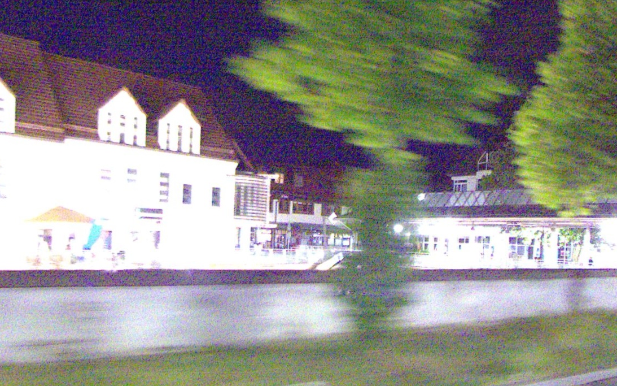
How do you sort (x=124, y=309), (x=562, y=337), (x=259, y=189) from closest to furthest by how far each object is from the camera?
(x=124, y=309) < (x=562, y=337) < (x=259, y=189)

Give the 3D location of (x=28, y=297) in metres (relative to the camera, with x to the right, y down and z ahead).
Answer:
(-3.00, 1.06, 5.73)

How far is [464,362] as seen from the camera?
6.60 metres

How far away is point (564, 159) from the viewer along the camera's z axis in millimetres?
10980

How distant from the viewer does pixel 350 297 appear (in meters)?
6.47

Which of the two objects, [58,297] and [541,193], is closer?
[58,297]

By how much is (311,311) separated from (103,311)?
2.94 metres

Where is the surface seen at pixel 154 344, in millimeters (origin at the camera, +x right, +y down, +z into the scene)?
(-1860, 1741, 6462)

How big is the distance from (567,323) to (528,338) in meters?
1.87

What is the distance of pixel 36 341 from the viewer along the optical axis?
5759 millimetres

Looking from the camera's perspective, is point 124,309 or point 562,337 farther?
point 562,337

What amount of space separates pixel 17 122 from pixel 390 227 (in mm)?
29171

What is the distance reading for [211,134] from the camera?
40.8 metres

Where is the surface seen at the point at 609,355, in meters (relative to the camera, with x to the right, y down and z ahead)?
(4.06, 2.12, 7.55)

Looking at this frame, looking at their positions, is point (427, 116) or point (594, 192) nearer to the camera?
point (427, 116)

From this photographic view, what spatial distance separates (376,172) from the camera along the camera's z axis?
6.46 metres

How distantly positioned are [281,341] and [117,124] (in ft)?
101

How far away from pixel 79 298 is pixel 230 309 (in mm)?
1897

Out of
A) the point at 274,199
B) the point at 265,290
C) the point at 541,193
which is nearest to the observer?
the point at 265,290

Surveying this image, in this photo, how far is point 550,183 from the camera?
11.2m

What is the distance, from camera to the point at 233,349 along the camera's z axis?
22.6ft

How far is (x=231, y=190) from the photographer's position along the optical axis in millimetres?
40397

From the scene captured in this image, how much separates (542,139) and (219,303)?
8.29m
